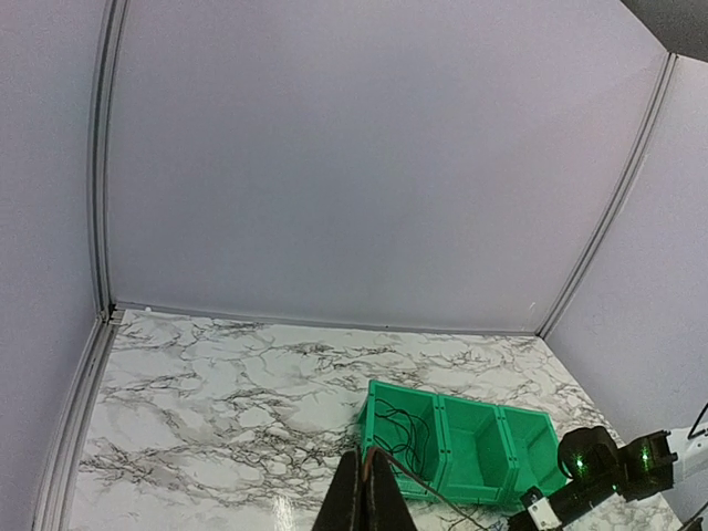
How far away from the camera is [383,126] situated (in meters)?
0.636

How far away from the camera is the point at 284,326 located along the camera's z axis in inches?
30.24

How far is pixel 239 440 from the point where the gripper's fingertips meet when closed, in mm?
492

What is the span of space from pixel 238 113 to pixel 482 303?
733 mm

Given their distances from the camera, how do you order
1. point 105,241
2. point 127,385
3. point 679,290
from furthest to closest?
point 679,290, point 105,241, point 127,385

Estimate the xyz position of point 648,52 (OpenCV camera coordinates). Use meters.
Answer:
(0.745, -0.570, 0.649)

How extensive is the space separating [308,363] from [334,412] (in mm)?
120

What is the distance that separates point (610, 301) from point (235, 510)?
3.289 ft

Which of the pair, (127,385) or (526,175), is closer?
(127,385)

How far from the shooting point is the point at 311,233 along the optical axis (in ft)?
2.349

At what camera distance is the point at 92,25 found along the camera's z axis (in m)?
0.363

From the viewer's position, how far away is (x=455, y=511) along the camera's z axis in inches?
19.17

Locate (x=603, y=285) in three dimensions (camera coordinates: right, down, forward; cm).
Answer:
(68.4, 3.7, 90.2)

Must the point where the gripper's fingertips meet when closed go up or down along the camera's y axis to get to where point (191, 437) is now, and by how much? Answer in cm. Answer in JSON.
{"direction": "down", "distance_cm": 19.1}

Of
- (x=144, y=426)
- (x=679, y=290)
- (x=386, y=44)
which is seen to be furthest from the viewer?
(x=679, y=290)

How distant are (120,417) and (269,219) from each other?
1.423ft

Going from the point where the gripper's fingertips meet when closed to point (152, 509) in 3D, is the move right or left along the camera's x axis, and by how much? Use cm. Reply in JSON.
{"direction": "left", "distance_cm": 26.9}

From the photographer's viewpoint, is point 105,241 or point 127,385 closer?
point 127,385

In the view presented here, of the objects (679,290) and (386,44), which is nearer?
(386,44)

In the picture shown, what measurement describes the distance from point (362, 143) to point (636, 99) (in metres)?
0.754

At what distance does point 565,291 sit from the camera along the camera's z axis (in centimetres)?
100.4

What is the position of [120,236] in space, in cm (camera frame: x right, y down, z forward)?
(-45.9, -7.0, 60.9)

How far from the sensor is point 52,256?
41.9cm

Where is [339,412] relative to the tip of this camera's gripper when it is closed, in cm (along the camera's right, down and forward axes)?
(-3.9, 18.6, 52.1)

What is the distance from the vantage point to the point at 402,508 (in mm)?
65

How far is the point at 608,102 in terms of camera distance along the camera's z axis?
0.707 meters

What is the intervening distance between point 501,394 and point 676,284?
0.522 metres
